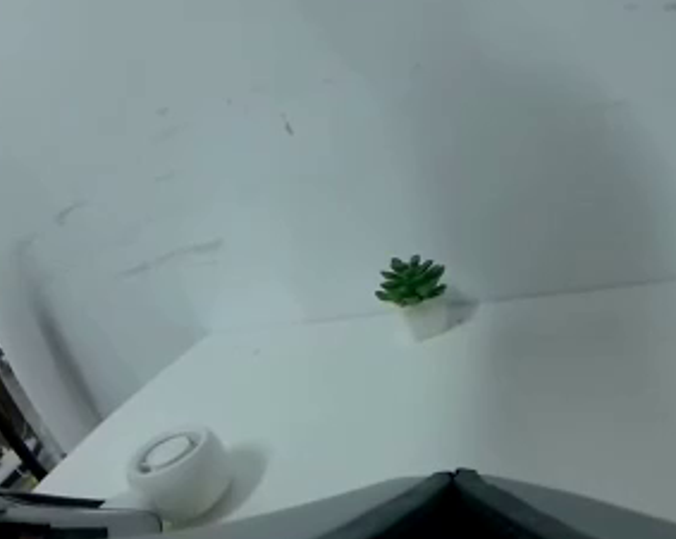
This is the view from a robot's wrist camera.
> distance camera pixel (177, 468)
22.1 cm
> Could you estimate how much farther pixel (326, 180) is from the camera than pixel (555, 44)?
15.5 cm
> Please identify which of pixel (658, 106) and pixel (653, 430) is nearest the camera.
pixel (653, 430)
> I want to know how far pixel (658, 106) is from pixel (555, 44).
12.2 cm
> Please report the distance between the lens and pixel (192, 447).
23.8 cm
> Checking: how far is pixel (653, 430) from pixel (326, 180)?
40.6 cm
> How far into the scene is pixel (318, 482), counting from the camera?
23.7 cm
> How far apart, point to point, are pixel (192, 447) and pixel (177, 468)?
1.9 cm
